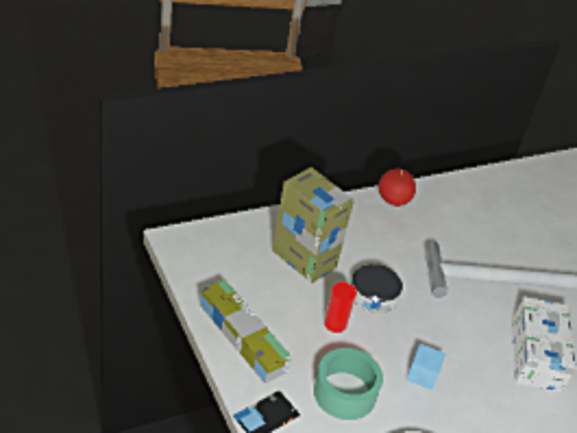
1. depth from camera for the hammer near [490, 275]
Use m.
Somewhere near 1.57 metres.
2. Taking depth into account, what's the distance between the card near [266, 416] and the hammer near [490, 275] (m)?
0.50 metres
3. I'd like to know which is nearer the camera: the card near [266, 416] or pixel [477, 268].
The card near [266, 416] is nearer.
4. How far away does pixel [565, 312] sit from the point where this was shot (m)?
Roughly 1.47 metres.
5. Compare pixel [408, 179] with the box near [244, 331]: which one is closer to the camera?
That would be the box near [244, 331].
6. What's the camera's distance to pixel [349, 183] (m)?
Looks like 2.03 metres.
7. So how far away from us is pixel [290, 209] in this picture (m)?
I'd say 1.48 metres.
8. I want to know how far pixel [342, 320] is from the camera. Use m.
1.43 metres, roughly.
